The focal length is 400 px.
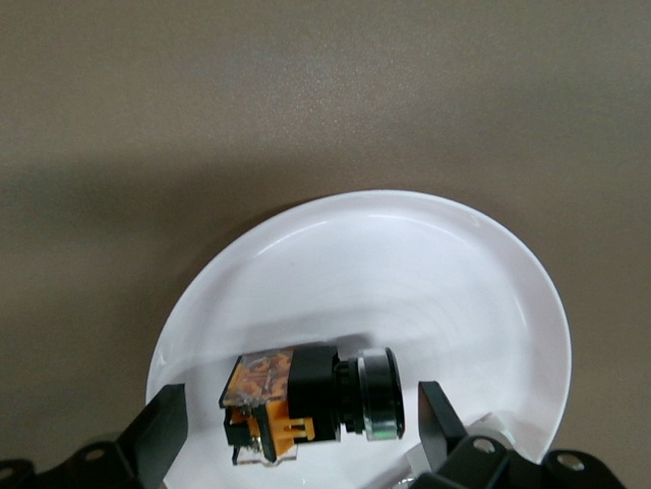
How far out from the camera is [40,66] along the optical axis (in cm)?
13.6

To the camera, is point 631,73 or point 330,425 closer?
point 330,425

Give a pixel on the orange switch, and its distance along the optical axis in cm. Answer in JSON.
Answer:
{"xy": [310, 402], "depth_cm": 14.1}

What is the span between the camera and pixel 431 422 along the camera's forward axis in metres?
0.129

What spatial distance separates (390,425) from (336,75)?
13.3 centimetres

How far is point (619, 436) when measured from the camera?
21.7 centimetres

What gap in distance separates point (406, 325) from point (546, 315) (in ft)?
0.208

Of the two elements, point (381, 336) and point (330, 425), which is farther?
point (381, 336)

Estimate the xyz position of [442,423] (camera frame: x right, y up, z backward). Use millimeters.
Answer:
(35, -53, -117)

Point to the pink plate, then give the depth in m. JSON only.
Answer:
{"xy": [478, 274], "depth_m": 0.175}

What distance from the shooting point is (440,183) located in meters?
0.168

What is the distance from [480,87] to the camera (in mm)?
160

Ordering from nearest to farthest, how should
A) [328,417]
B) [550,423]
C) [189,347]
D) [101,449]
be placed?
[101,449], [328,417], [189,347], [550,423]

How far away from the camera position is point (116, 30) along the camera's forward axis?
0.448 feet

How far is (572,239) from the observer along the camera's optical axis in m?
0.183

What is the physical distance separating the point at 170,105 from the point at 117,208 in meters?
0.044

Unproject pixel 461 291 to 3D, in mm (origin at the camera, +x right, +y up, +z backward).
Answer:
(60, -21, -177)

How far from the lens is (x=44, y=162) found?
0.143 m
